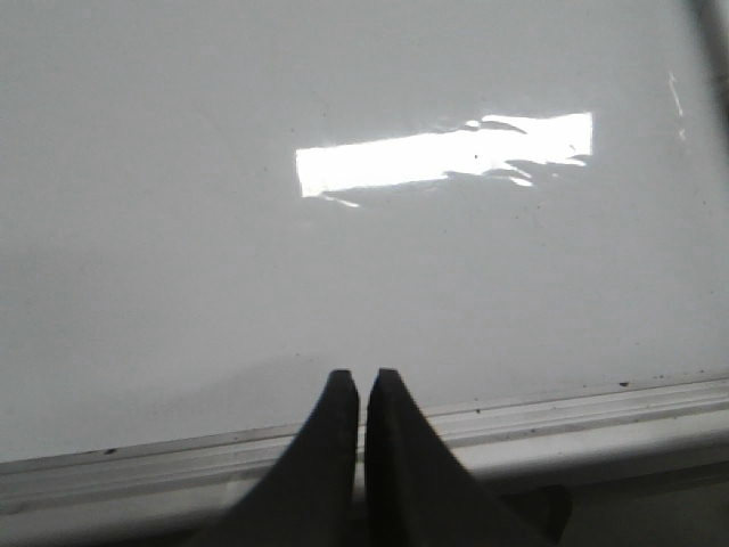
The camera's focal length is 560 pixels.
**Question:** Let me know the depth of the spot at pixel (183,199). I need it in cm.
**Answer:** Looks like 16.9 centimeters.

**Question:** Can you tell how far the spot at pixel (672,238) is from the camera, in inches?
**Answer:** Looks like 7.1 inches.

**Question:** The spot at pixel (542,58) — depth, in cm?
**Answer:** Looks like 19.1 centimeters.

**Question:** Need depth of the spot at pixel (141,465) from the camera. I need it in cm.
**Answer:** Around 14.3 centimeters.

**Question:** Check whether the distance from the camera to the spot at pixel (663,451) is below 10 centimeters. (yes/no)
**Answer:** No.

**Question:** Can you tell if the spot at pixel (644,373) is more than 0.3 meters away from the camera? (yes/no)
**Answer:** No.

